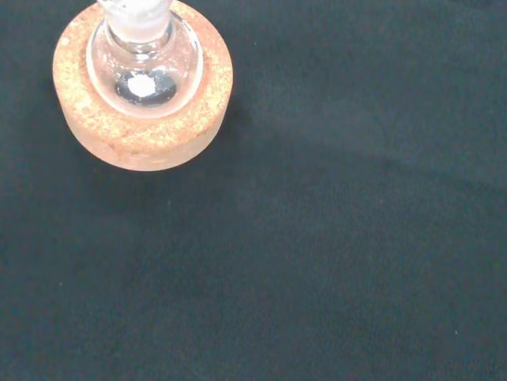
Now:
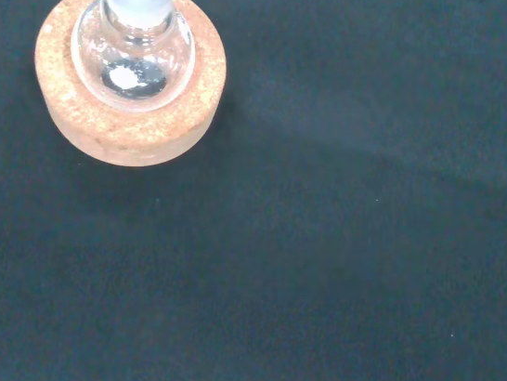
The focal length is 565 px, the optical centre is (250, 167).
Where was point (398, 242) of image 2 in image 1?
[402, 241]
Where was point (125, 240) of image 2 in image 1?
[138, 241]
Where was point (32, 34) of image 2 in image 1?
[44, 44]
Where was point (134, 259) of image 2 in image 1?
[146, 259]
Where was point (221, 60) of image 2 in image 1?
[228, 68]
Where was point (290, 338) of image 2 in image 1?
[296, 335]
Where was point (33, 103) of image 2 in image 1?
[50, 111]
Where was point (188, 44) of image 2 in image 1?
[196, 53]
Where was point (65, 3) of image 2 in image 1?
[80, 17]
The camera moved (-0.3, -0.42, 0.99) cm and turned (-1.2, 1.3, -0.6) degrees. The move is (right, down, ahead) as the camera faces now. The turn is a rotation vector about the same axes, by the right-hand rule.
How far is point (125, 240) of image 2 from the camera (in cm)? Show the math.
Match in image 1: (138, 241)
Lens distortion: small
With the camera's turn undone = (138, 241) rotated by (1.2, -1.3, 0.6) degrees = (124, 228)
Disparity in y = 228 - 240 = -12 px
Pixels from centre = 228 - 167 = 61 px
Depth = (focal length × move down - pixels from centre × move ahead) / disparity = (565 × (-0.42) - 61 × 0.99) / (-12) = (-237.3 - 60.39) / (-12) = -297.69 / (-12) = 24.8 cm
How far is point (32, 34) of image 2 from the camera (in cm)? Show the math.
Match in image 1: (44, 44)
Lens distortion: small
With the camera's turn undone = (44, 44) rotated by (1.2, -1.3, 0.6) degrees = (30, 28)
Disparity in y = 28 - 34 = -6 px, too small to triangulate
Depth ≈ 26.2 cm
